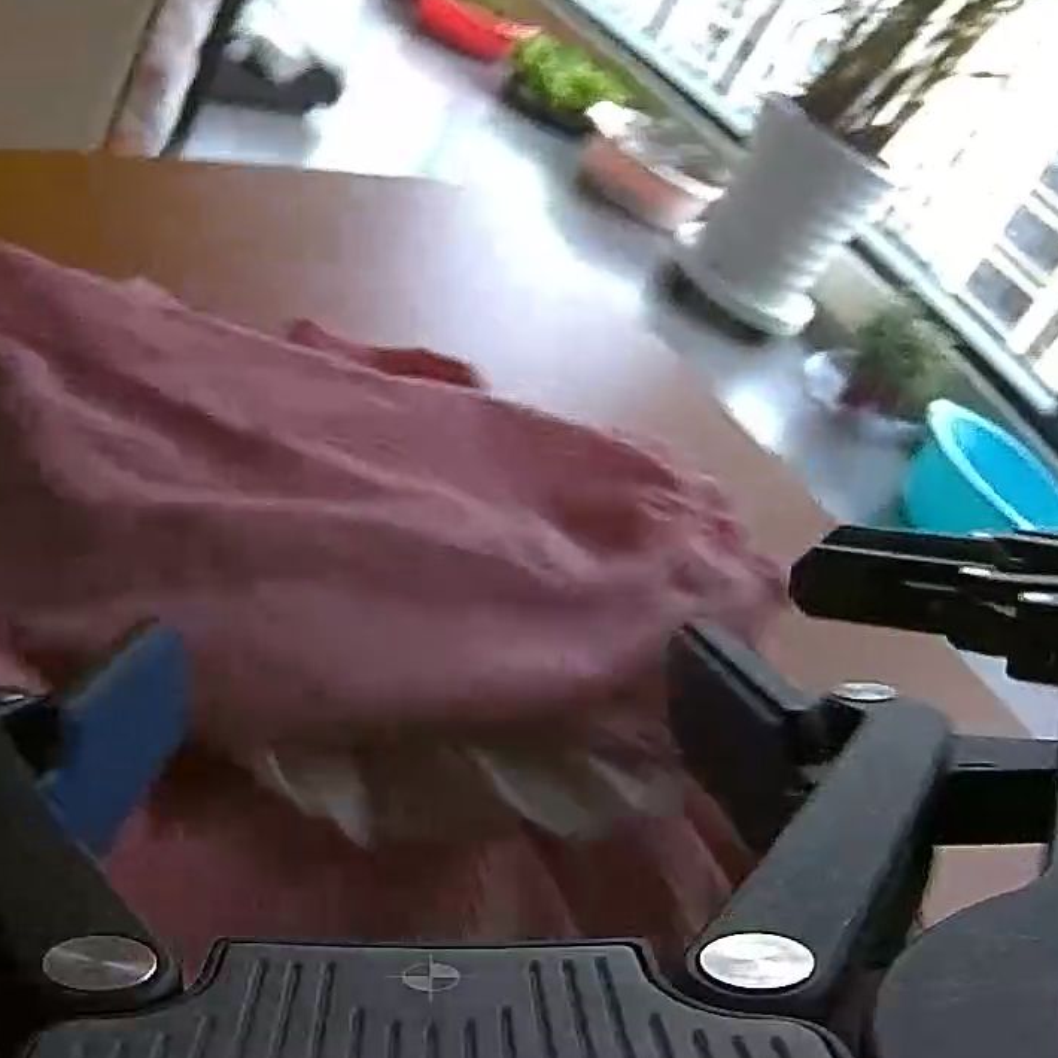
Does the white plant pot @ (797, 195) come before or after the image centre in a left-to-right scan?
a: after
b: before
Answer: a: after
The white plant pot @ (797, 195) would end up on which side, left or right, if the picture were turned through 180°?
a: right
b: left
Answer: b: left
